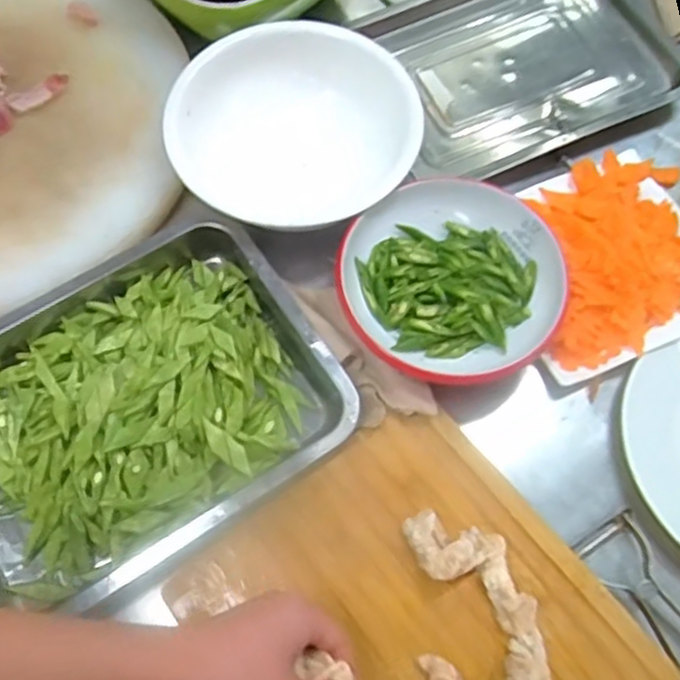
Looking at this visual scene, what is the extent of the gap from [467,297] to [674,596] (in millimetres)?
292

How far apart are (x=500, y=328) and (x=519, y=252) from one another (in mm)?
83

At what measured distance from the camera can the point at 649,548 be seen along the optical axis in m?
0.585

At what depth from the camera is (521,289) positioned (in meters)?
0.643

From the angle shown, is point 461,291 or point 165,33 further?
point 165,33

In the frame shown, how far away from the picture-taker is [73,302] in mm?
645

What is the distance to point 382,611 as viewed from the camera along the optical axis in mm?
553

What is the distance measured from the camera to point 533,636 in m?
0.535

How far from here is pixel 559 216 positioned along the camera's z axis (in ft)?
2.261

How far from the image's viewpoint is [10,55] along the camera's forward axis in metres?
0.760

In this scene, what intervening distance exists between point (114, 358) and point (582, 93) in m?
0.566

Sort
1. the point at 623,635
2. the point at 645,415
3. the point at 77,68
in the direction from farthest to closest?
the point at 77,68
the point at 645,415
the point at 623,635

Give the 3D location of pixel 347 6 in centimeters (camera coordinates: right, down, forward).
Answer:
(0.8, -40.6, 84.0)

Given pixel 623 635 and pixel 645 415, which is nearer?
pixel 623 635

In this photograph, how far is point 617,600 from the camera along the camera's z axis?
1.837ft

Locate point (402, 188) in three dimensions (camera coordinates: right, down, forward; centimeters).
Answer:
(5.8, -14.2, 65.0)

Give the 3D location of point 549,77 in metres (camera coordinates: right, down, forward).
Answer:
(0.233, -0.292, 0.777)

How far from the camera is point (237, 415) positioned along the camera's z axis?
60.7cm

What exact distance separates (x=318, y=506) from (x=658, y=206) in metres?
0.439

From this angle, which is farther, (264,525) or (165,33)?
(165,33)

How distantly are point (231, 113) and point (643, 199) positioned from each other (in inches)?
16.40

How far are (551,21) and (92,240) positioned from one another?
567mm

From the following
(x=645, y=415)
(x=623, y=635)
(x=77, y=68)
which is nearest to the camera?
(x=623, y=635)
